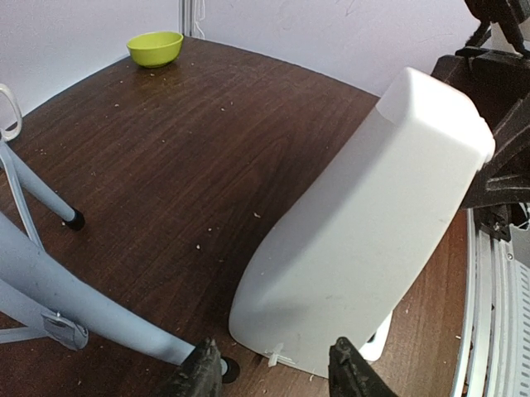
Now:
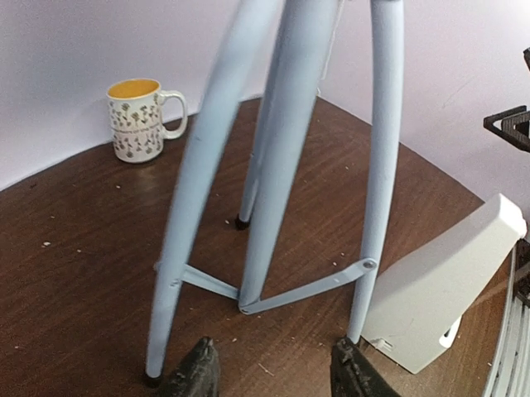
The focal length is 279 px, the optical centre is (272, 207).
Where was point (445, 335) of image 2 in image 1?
[370, 341]
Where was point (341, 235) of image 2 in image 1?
[208, 201]
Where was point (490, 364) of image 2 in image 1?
[459, 336]
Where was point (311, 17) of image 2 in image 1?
out of view
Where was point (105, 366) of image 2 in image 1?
out of view
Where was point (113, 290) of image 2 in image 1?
out of view
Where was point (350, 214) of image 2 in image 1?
[223, 169]
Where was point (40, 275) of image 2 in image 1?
out of view
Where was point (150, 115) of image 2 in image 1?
out of view
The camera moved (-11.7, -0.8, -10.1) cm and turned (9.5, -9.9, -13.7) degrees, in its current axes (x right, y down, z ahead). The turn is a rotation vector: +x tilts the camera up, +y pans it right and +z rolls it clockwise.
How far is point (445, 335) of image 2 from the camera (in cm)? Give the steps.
Match in image 1: (370, 341)
Lens distortion: too large to triangulate
Estimated depth: about 22.6 cm
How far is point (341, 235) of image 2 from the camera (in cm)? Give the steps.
Match in image 1: (208, 201)
Lens distortion: small
Corrected for the turn = (208, 201) rotated by (-9.5, 9.9, 13.7) degrees = (254, 238)
Disparity in x = 254 - 341 = -87 px
Pixels from centre = 254 - 272 = -18 px
Depth = (focal length * move right - pixels from centre * move ahead) / disparity = (279 * (-11.7) - (-18) * (-10.1)) / (-87) = (-3264.3 - 181.8) / (-87) = -3446.1 / (-87) = 39.6 cm
